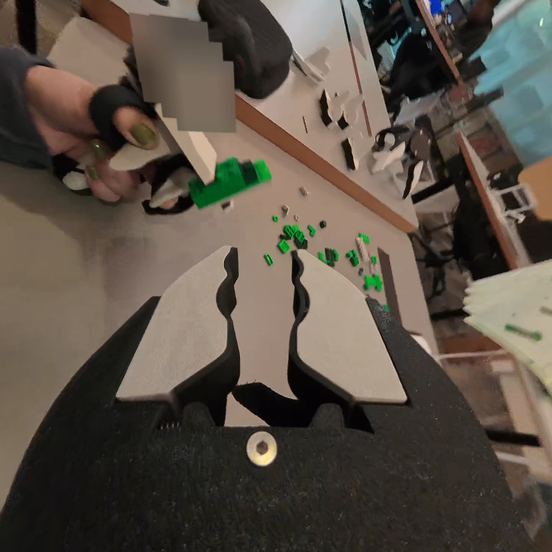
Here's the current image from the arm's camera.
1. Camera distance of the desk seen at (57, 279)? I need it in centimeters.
19.1 centimeters
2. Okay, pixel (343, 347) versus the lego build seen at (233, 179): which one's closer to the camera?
Pixel (343, 347)
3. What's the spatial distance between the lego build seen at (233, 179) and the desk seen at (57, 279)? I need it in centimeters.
16.2 centimeters
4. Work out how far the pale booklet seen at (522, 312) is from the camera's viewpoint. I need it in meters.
0.366 meters
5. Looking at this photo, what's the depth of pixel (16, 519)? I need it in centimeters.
4.2 centimeters
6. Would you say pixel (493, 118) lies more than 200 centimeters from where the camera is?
Yes
